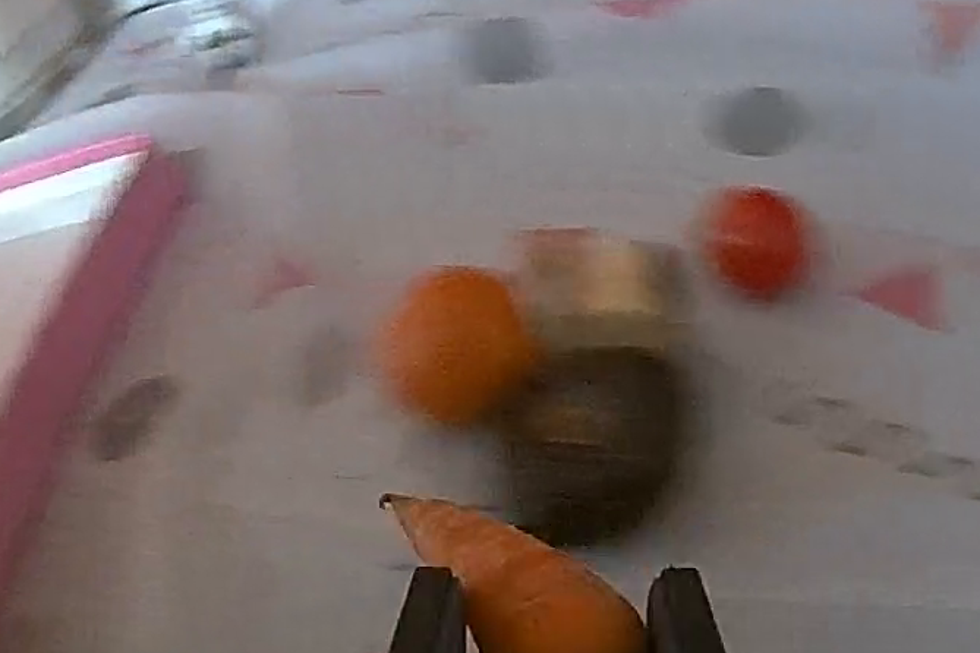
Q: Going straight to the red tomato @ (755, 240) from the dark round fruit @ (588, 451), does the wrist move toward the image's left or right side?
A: Right
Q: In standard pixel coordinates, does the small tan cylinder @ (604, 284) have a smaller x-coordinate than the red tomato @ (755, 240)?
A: Yes
